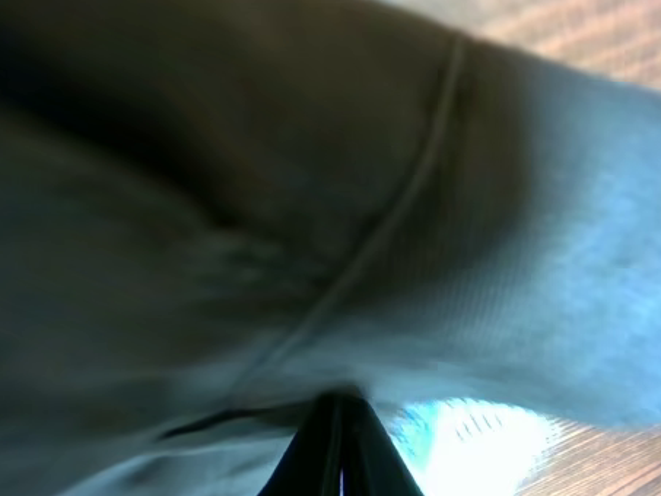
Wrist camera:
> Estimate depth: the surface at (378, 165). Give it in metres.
0.12m
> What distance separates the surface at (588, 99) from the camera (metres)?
0.13m
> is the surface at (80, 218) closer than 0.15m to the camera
yes
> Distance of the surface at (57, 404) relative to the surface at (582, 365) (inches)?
7in
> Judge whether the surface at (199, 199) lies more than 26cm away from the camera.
no
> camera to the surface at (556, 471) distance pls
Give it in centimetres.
21cm
